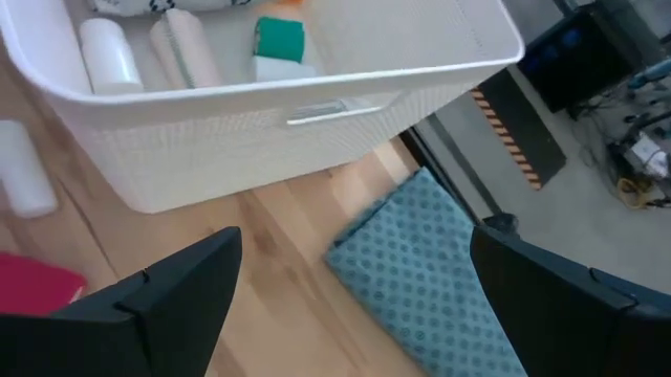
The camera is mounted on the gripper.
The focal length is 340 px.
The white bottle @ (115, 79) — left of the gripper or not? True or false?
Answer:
true
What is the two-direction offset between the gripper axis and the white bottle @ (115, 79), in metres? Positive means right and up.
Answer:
-0.194, 0.041
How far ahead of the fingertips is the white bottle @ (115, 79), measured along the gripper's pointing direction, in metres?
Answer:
0.202
